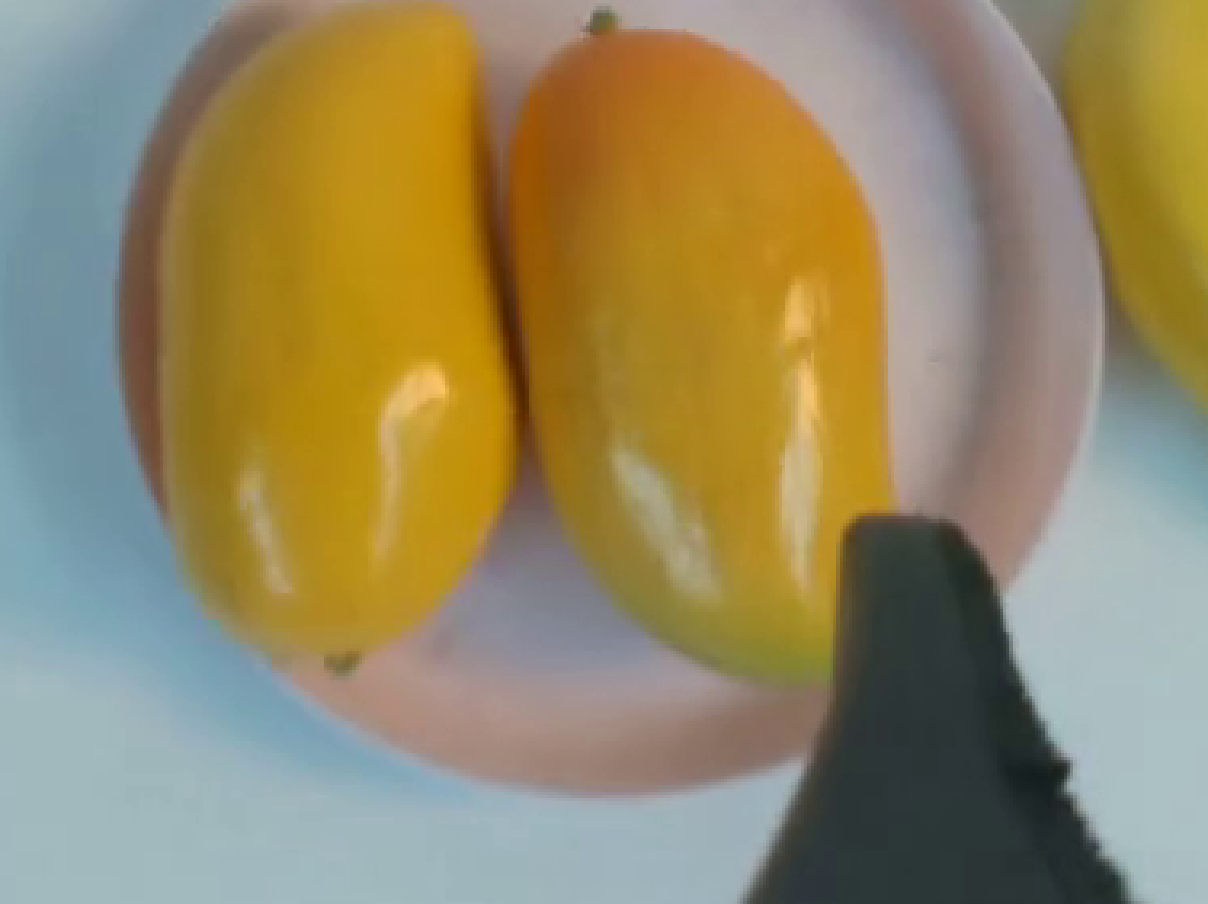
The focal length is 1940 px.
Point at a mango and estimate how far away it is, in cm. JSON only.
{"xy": [690, 226], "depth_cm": 32.1}
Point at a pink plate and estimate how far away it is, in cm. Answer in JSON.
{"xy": [527, 684], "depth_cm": 37.4}
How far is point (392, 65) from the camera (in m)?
0.341
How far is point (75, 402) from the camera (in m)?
0.383
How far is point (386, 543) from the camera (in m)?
0.329
